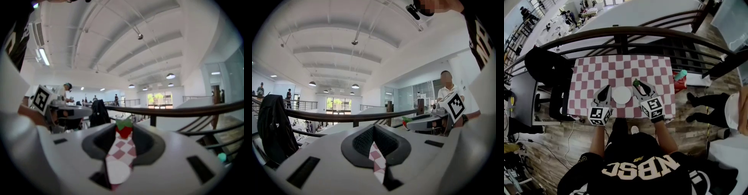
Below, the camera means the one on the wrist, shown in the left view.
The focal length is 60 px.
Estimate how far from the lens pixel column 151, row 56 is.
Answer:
Roughly 3.41 meters
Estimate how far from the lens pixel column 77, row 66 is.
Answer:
Roughly 3.62 meters
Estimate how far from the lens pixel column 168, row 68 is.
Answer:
Roughly 4.29 meters
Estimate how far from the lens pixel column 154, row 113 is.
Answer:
Roughly 0.51 meters
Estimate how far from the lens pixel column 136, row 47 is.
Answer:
Roughly 2.78 meters
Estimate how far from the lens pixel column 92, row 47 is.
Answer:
Roughly 2.38 meters
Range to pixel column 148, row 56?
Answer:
Roughly 3.45 meters
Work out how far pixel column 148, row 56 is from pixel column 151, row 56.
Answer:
Roughly 0.23 meters
